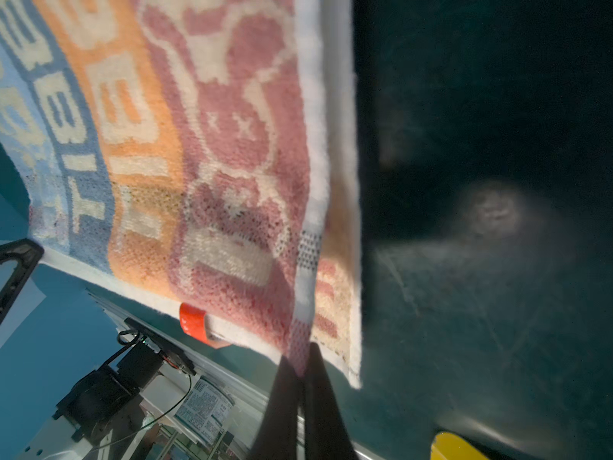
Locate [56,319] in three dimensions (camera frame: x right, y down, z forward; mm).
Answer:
(-609, 204, 609)

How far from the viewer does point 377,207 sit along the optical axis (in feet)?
0.304

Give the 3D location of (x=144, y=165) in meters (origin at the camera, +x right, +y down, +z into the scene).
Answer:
(-0.076, -0.029, 0.116)

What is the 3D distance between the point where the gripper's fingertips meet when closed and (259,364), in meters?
0.181

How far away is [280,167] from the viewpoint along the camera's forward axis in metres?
0.086

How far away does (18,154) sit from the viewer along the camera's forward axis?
0.176 m

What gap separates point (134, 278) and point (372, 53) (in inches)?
6.42

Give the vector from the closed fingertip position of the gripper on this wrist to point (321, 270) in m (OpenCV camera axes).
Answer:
(0.012, -0.030, 0.015)

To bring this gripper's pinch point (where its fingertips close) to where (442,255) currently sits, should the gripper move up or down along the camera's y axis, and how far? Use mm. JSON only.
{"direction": "up", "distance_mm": 38}

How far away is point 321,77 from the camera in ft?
0.217

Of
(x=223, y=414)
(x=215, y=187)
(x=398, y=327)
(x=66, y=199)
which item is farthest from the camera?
(x=223, y=414)

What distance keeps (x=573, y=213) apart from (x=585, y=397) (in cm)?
7.5

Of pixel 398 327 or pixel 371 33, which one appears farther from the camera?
pixel 398 327

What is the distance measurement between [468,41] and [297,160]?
1.97 inches

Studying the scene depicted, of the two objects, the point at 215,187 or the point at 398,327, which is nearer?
the point at 215,187

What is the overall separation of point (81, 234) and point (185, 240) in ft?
0.360

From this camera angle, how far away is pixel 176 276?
0.131 metres

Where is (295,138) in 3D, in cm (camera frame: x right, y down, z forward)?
(-0.4, -2.7, 7.9)

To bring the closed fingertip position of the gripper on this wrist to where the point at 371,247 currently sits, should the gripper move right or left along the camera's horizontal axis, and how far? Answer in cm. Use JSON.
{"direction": "right", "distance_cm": 3.1}

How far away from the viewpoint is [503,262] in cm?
8.4

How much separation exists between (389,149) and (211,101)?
59 mm

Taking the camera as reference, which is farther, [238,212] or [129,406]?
[129,406]

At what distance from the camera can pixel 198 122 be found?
88mm

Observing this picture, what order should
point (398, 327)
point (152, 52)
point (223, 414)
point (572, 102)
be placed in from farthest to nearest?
1. point (223, 414)
2. point (398, 327)
3. point (152, 52)
4. point (572, 102)

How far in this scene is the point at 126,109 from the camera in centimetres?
10.1

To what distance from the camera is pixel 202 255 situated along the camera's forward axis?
0.120 meters

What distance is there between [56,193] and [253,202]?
6.83 inches
